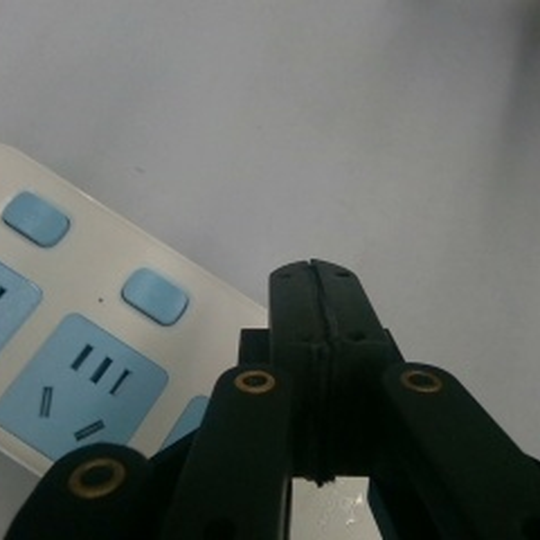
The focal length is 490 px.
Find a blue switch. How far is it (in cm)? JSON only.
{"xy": [39, 221], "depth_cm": 14.4}
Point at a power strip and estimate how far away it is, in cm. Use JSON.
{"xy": [50, 325], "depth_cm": 13.6}
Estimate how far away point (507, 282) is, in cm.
19.9
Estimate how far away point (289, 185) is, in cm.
19.6
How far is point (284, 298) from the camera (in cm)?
8.8
